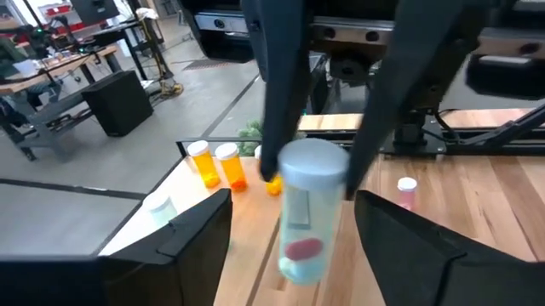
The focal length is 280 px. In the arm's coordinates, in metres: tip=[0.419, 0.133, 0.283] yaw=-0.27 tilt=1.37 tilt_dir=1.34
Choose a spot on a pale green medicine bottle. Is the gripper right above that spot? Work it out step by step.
Pale green medicine bottle: at (300, 223)
Where the gripper would land: (305, 225)
Gap right in the image ≈ -0.002 m
Gap up in the image ≈ 0.004 m
Image right, in the arm's axes = (cos(yaw), sin(yaw)) = (cos(-0.27), sin(-0.27)) = (0.964, -0.267)
Image up, in the arm's axes = (-sin(yaw), cos(yaw)) = (0.267, 0.964)
Move = gap right × image right + gap up × image up = -0.002 × (0.964, -0.267) + 0.004 × (0.267, 0.964) = (-0.001, 0.004) m
New position = tip + move = (0.419, 0.133) + (-0.001, 0.004) = (0.418, 0.137) m
Length of the move = √((-0.001)² + 0.004²) = 0.004 m
Lined up (within 0.02 m)? 0.004 < 0.02, so yes
